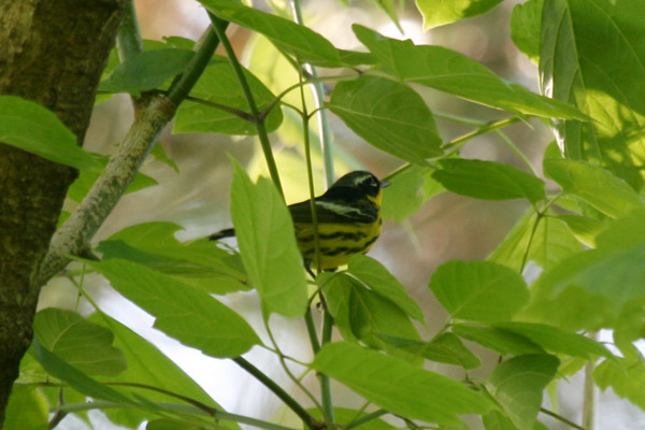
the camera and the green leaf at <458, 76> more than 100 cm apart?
No

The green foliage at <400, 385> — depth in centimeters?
70.5 cm

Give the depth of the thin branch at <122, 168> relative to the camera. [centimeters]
85.0 cm

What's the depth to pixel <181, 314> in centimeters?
73.0 cm

